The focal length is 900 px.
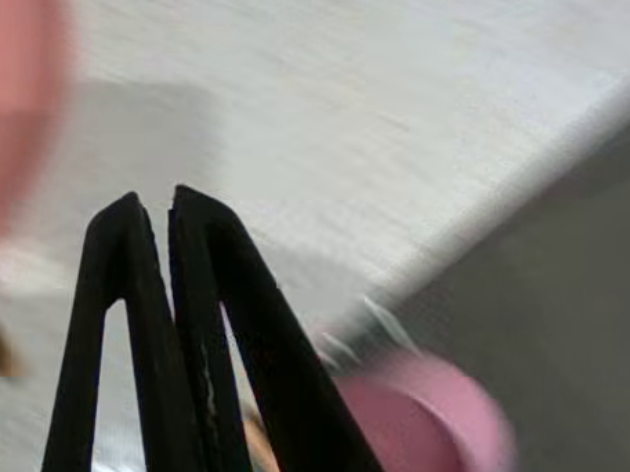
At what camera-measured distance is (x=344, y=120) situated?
0.307 m

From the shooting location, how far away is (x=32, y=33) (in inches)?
9.69

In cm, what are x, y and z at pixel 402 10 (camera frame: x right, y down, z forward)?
(2.8, -7.9, 33.1)

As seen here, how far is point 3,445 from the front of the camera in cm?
22.9

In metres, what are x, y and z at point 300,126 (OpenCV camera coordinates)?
(-0.006, -0.036, 0.299)

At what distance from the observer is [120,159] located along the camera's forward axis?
0.881 feet

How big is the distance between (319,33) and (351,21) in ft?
0.045

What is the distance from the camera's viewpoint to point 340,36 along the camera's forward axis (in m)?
0.316

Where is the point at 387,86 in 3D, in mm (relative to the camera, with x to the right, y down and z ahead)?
(22, -50, 318)

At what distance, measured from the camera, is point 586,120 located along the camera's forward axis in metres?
0.351

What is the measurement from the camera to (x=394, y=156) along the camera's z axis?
31.1 centimetres

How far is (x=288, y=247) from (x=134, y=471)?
8.5cm

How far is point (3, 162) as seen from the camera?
0.776ft

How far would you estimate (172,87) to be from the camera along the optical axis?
0.283m

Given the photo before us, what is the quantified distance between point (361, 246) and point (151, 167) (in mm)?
72
